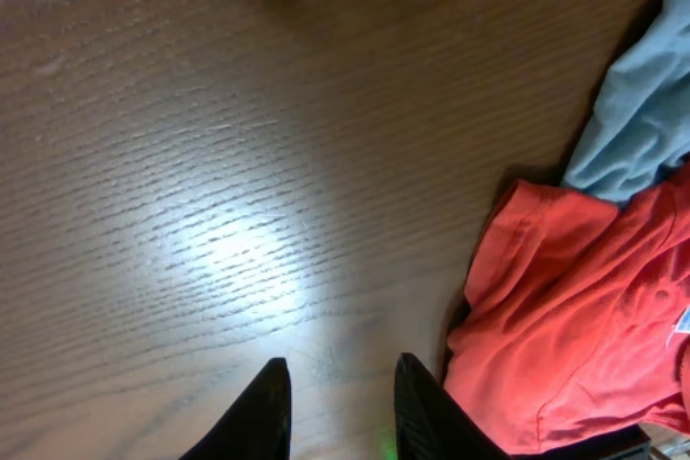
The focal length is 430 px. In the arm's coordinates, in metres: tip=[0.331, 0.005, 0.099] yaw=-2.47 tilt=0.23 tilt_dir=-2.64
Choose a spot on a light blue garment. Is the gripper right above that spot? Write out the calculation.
Light blue garment: at (682, 80)
Spot straight below the gripper: (285, 203)
Error right in the image: about 0.183 m
Error up in the image: about 0.051 m
Image right, in the arm's axes = (cos(yaw), sin(yaw)) = (cos(-2.47), sin(-2.47)) = (-0.783, -0.622)
Image up, in the arm's axes = (-sin(yaw), cos(yaw)) = (0.622, -0.783)
Move = error right * image right + error up * image up = 0.183 * (-0.783, -0.622) + 0.051 * (0.622, -0.783) = (-0.112, -0.154) m
New position = tip + move = (0.331, 0.005) + (-0.112, -0.154) = (0.219, -0.149) m
Length of the move = sqrt((-0.112)^2 + (-0.154)^2) = 0.190 m
Lined up (within 0.02 m)? 0.190 >= 0.02, so no
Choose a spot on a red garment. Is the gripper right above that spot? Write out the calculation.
Red garment: at (589, 274)
Spot straight below the gripper: (285, 203)
Error right in the image: about 0.147 m
Error up in the image: about -0.038 m
Image right, in the arm's axes = (cos(yaw), sin(yaw)) = (cos(-2.47), sin(-2.47)) = (-0.783, -0.622)
Image up, in the arm's axes = (-sin(yaw), cos(yaw)) = (0.622, -0.783)
Move = error right * image right + error up * image up = 0.147 * (-0.783, -0.622) + (-0.038) * (0.622, -0.783) = (-0.139, -0.062) m
New position = tip + move = (0.331, 0.005) + (-0.139, -0.062) = (0.192, -0.057) m
Length of the move = sqrt((-0.139)^2 + (-0.062)^2) = 0.152 m
Lined up (within 0.02 m)? 0.152 >= 0.02, so no
